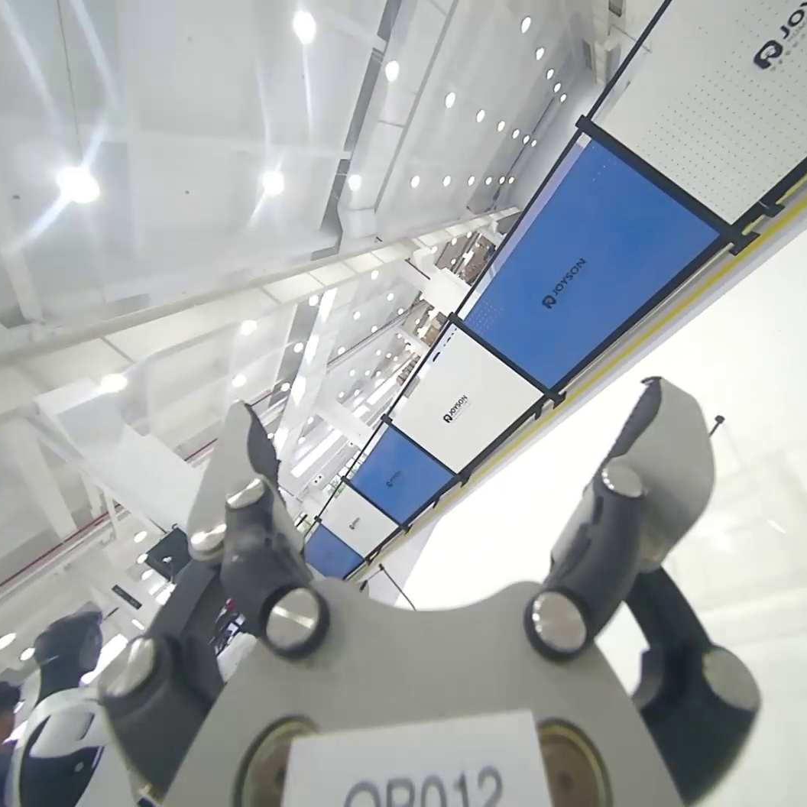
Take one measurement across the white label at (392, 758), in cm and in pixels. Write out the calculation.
True size ~ 3.3 cm
Edge pixels: (288, 758), (541, 758)
Apparent size = 541 - 288 = 253 px
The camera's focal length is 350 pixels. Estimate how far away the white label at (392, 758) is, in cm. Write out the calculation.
Depth = focal length * true size / apparent size = 350 * 3.3 / 253 = 4.6 cm
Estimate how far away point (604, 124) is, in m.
1.768
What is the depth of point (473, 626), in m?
0.058
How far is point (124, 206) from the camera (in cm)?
344.1
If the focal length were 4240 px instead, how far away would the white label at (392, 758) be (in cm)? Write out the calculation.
Depth = focal length * true size / apparent size = 4240 * 3.3 / 253 = 55.3 cm
